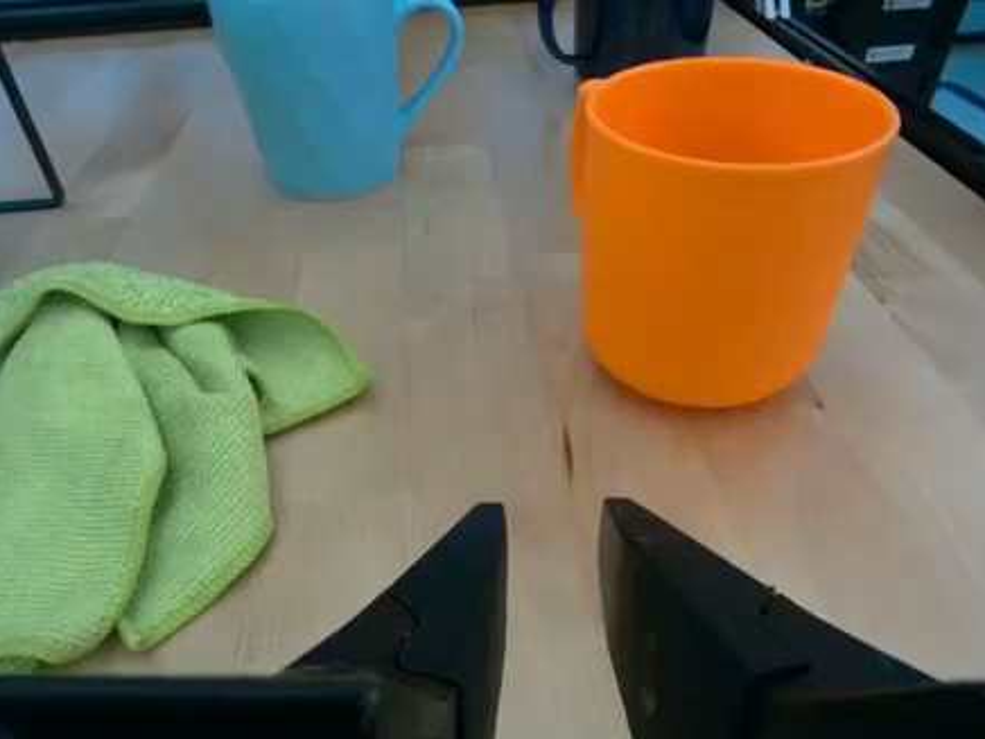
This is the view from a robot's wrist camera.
Let's figure out how wide the orange mug at (728,148) is. That'd be about 0.078 m.
How far from the dark navy mug at (633,32) is the blue mug at (308,48)? roughly 0.234 m
The orange mug at (728,148), length end to end? Estimated 0.112 m.
At what distance from the camera does the dark navy mug at (633,32) appear? Maybe 0.458 m.
